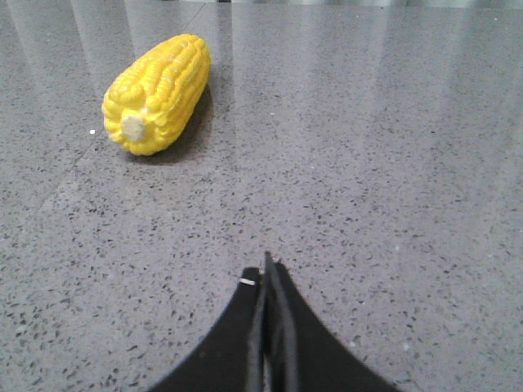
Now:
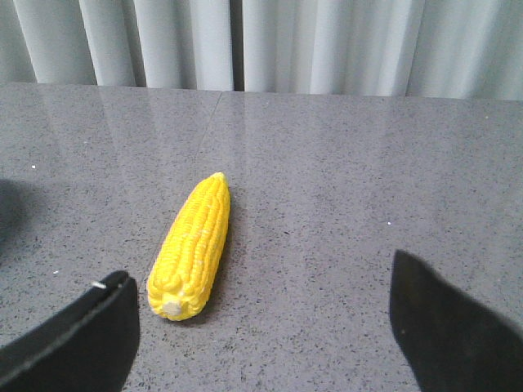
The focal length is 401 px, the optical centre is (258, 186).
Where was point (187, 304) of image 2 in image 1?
[153, 125]
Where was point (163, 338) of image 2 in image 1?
[125, 173]
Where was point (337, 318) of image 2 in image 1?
[338, 157]
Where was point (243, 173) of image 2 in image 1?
[227, 55]
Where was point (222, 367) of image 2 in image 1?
[197, 196]
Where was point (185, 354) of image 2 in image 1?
[152, 186]
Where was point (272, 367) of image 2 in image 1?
[260, 195]
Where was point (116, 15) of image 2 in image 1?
out of view
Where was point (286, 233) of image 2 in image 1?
[277, 96]
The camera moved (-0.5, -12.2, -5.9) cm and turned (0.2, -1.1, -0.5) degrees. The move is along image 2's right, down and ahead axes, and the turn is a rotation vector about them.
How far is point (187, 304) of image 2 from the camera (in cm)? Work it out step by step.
Match in image 1: (153, 125)
Lens distortion: small
Without the rotation = (153, 125) rotated by (-0.2, 1.1, 0.5) degrees = (162, 126)
Shift in y = 126 - 304 = -178 px
Pixels from centre = 126 - 186 = -60 px
Depth = (focal length * move down - pixels from centre * move ahead) / shift = (401 * (-12.2) - (-60) * (-5.9)) / (-178) = (-4892.2 - 354) / (-178) = -5246.2 / (-178) = 29.5 cm
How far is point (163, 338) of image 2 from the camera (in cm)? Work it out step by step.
Match in image 1: (125, 173)
Lens distortion: small
Without the rotation = (125, 173) rotated by (-0.2, 1.1, 0.5) degrees = (134, 173)
Shift in y = 173 - 338 = -165 px
Pixels from centre = 173 - 186 = -13 px
Depth = (focal length * move down - pixels from centre * move ahead) / shift = (401 * (-12.2) - (-13) * (-5.9)) / (-165) = (-4892.2 - 76.7) / (-165) = -4968.9 / (-165) = 30.1 cm
